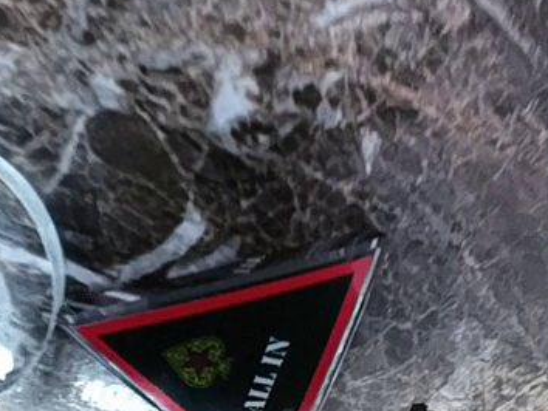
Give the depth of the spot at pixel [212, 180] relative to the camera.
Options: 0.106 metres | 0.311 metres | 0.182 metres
0.106 metres
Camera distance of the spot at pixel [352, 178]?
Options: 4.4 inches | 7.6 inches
4.4 inches
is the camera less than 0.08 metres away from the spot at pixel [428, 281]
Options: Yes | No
No
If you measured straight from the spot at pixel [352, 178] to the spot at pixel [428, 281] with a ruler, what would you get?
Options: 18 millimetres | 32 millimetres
32 millimetres
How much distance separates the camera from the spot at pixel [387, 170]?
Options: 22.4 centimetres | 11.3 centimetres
11.3 centimetres
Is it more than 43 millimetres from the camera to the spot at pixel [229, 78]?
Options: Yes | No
Yes
